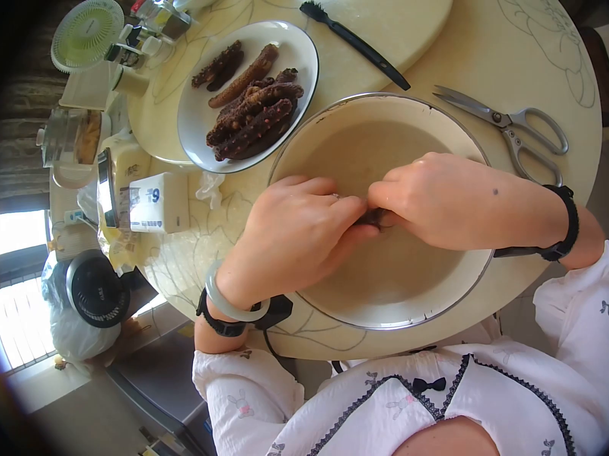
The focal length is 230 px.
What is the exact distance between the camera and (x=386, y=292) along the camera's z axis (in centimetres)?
21.3

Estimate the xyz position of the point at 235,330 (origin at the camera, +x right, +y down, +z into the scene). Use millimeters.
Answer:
(-77, 111, 231)

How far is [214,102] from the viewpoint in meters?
0.24

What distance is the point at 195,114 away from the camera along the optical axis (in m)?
0.25

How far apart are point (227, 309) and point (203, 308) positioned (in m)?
0.06

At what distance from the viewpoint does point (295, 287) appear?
0.606ft

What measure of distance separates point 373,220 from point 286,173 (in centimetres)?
9.0

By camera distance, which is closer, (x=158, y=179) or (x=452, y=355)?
(x=452, y=355)

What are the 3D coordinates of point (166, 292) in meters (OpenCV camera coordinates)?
(-0.286, 0.131, 0.406)

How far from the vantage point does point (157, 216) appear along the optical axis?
0.31 m

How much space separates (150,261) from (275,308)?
339mm

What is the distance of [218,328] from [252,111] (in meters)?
0.22

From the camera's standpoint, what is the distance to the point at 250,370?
25.0 cm

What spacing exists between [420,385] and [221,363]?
238 mm

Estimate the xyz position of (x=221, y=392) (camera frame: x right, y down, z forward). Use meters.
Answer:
(-0.107, 0.201, 0.221)

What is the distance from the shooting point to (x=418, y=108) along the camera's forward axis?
0.520 feet

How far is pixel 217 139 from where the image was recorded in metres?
0.21

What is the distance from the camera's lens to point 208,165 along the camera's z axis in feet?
0.76

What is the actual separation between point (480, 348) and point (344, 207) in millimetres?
240
